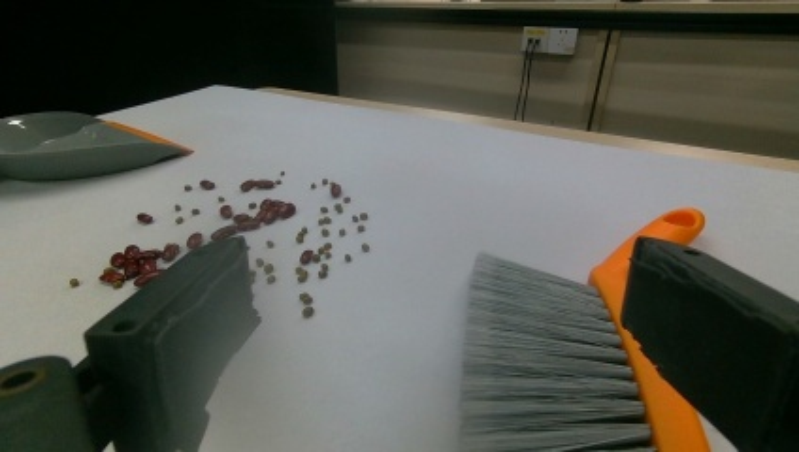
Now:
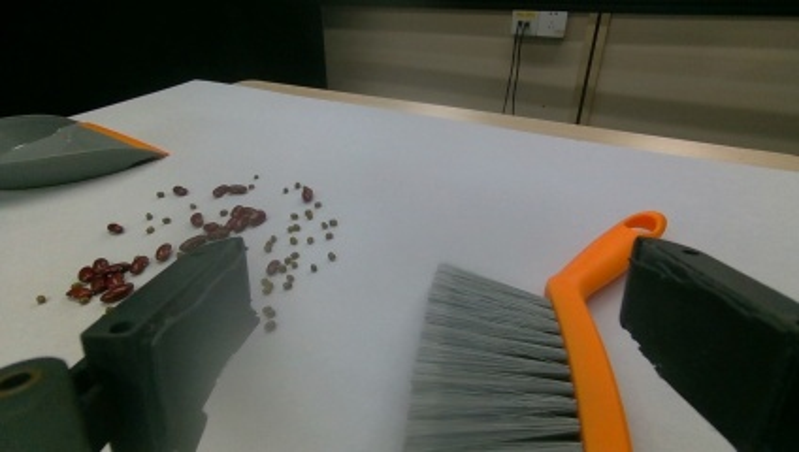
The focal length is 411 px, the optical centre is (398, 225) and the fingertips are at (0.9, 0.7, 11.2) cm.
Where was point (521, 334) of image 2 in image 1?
[570, 320]
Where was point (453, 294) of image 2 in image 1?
[496, 281]
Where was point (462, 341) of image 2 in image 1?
[511, 326]
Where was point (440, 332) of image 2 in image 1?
[487, 317]
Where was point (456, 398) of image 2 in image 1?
[512, 379]
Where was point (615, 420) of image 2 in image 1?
[681, 403]
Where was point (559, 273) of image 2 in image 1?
[603, 264]
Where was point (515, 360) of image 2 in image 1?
[568, 345]
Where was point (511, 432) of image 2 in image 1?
[573, 413]
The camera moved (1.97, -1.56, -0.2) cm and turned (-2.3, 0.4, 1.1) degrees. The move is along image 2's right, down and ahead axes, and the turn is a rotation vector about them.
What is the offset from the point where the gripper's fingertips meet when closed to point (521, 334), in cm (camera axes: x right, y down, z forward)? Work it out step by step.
In image 1: (570, 320)
Lens distortion: small
Without the rotation = (570, 320) rotated by (2.3, -0.4, -1.1) degrees = (567, 299)
Disparity in x = 567 - 521 = 46 px
Pixels from centre = 567 - 398 = 169 px
Depth = (focal length × move right - pixels from centre × move ahead) / disparity = (411 × 1.97 - 169 × (-0.2)) / 46 = (809.67 - (-33.8)) / 46 = 843.47 / 46 = 18.3 cm
Right of the camera = (x - centre x) × depth / focal length = (521 - 398) × 18.3 / 411 = 5.5 cm
Down from the camera = (y - centre y) × depth / focal length = (334 - 225) × 18.3 / 411 = 4.9 cm
Offset = (right, down, depth) - fingertips = (5.5, 4.9, 18.3) - (0.9, 0.7, 11.2) = (4.6, 4.2, 7.1) cm
Between the fingers? no
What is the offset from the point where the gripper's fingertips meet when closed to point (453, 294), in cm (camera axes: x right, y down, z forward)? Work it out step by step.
In image 1: (496, 281)
Lens distortion: small
Without the rotation = (496, 281) rotated by (2.3, -0.4, -1.1) degrees = (493, 262)
Disparity in x = 493 - 453 = 40 px
Pixels from centre = 493 - 398 = 95 px
Depth = (focal length × move right - pixels from centre × move ahead) / disparity = (411 × 1.97 - 95 × (-0.2)) / 40 = (809.67 - (-19)) / 40 = 828.67 / 40 = 20.7 cm
Right of the camera = (x - centre x) × depth / focal length = (453 - 398) × 20.7 / 411 = 2.8 cm
Down from the camera = (y - centre y) × depth / focal length = (294 - 225) × 20.7 / 411 = 3.5 cm
Offset = (right, down, depth) - fingertips = (2.8, 3.5, 20.7) - (0.9, 0.7, 11.2) = (1.9, 2.8, 9.5) cm
Between the fingers? no
